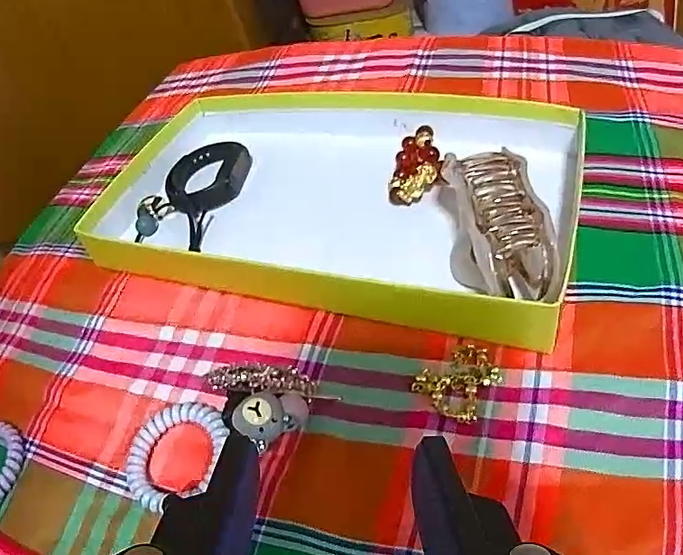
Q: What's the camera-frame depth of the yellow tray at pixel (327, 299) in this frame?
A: 259 millimeters
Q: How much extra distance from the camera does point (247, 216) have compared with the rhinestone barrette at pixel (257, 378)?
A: 99 millimeters
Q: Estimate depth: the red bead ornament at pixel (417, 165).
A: 303 millimeters
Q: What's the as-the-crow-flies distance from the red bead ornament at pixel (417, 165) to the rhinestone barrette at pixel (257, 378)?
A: 148 millimeters
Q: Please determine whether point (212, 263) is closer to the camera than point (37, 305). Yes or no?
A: Yes
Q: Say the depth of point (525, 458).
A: 199 millimeters
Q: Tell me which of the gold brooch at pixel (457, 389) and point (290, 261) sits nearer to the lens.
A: The gold brooch at pixel (457, 389)
